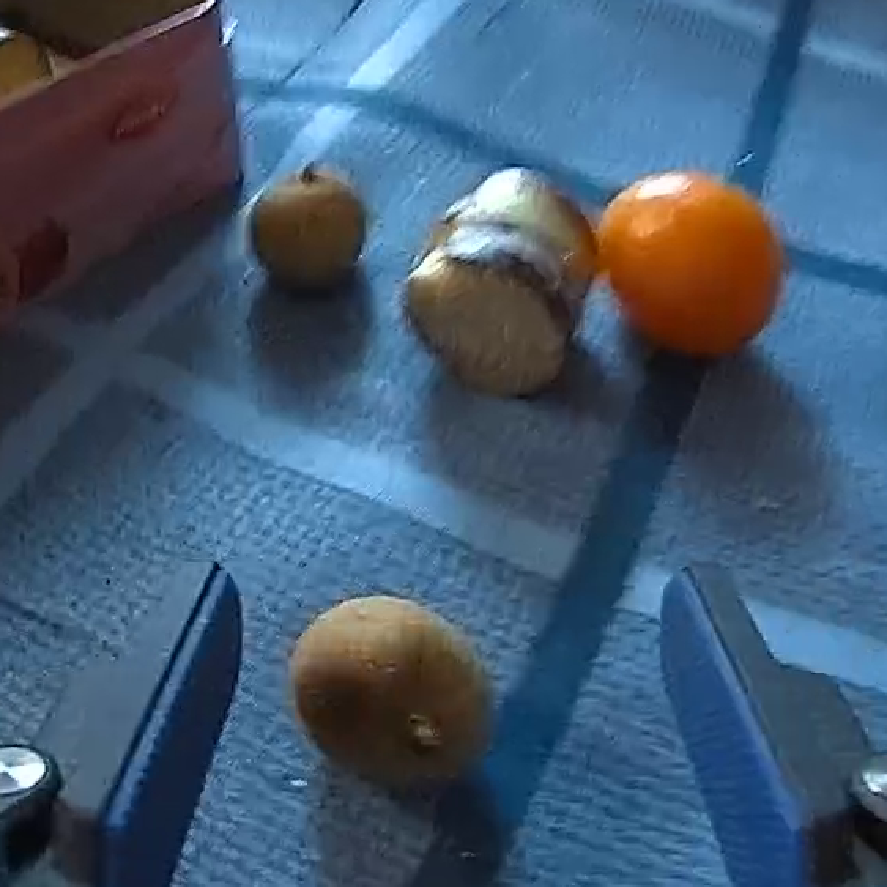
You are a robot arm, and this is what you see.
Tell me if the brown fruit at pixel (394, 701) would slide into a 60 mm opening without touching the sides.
yep
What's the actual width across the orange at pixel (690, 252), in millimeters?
34 mm
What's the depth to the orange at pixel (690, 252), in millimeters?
179 mm
